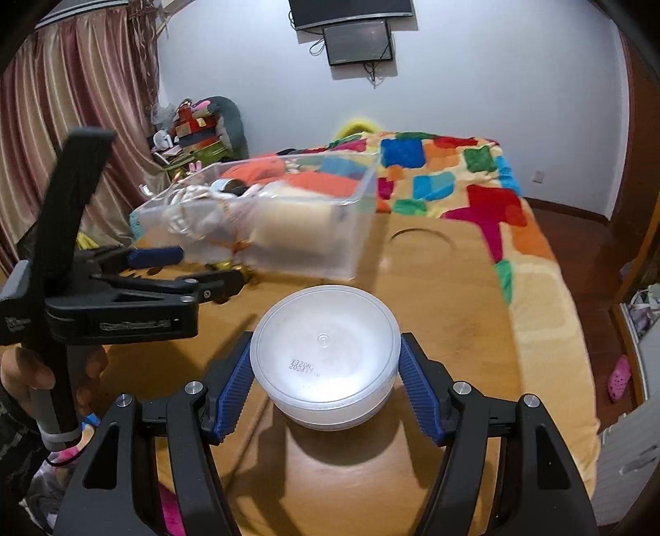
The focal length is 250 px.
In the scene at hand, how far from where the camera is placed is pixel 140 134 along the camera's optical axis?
4.493ft

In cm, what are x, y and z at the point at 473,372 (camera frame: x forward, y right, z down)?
(13.5, 9.5, 6.4)

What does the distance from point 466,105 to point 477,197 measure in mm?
1211

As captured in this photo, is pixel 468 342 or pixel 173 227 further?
pixel 173 227

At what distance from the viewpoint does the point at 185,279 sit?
134mm

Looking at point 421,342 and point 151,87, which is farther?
point 151,87

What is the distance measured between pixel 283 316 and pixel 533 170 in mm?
2010

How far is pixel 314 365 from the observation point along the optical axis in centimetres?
9.5

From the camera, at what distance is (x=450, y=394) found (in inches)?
2.72

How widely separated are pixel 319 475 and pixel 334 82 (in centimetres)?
181.1

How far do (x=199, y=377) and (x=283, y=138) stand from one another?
1.886 meters

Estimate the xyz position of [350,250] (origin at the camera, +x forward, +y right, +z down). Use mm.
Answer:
(192, 19, -18)

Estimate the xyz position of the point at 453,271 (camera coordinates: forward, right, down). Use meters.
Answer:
(0.212, 0.117, -0.002)

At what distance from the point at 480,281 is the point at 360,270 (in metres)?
0.112

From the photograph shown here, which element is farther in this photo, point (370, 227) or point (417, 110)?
point (417, 110)

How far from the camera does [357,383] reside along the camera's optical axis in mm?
87

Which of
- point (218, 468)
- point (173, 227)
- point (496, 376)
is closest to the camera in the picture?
point (218, 468)

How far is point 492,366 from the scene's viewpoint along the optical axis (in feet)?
0.443

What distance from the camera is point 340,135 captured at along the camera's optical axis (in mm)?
1563

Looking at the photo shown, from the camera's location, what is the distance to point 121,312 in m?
0.088

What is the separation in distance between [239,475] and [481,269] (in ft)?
0.823

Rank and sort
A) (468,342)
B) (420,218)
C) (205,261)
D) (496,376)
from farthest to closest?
(420,218) → (205,261) → (468,342) → (496,376)

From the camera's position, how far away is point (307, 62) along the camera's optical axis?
4.062 ft
